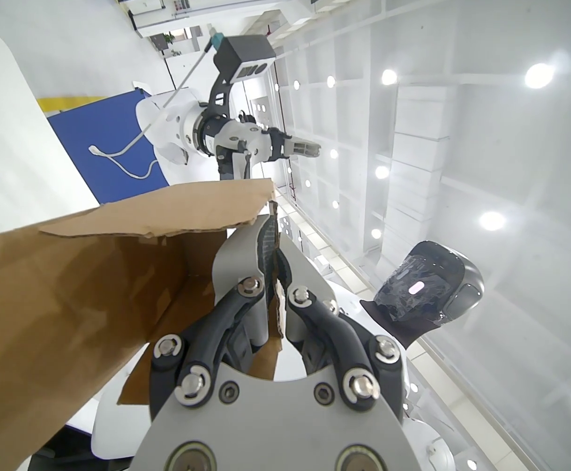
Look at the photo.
Query: depth check: point (460,283) beyond point (274,113)? Yes or no?
Result: No
Query: the depth at point (184,139)? (in inches)
Result: Approx. 12.1 inches
Query: Which one's nearer, point (97,455) or point (116,41)?
Result: Point (97,455)
Query: i need the depth for point (285,372)
(in inches)
Result: Approx. 16.2 inches
Query: i need the depth for point (386,68)
(in inches)
Result: Approx. 149.1 inches
Query: What distance is there between point (386,68) and point (460,283)? (in inches)
Result: Approx. 183.3 inches
